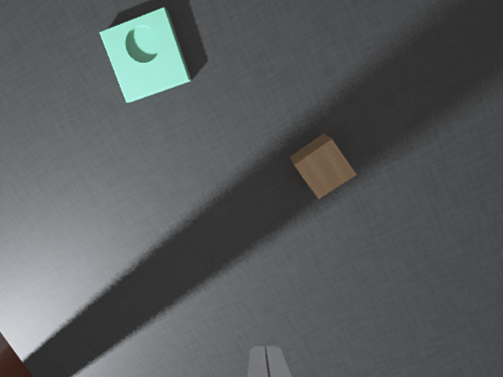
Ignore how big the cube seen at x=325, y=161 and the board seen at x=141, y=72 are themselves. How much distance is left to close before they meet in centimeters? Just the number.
11
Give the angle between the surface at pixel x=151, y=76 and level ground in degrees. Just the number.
0
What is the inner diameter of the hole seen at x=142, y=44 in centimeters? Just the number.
3
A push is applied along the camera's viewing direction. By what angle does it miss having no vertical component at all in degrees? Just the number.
74
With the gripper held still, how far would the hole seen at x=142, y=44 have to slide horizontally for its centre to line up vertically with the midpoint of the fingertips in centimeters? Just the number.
17
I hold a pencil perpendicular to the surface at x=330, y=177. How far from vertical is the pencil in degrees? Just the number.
0
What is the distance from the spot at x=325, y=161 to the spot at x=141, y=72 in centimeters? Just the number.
18
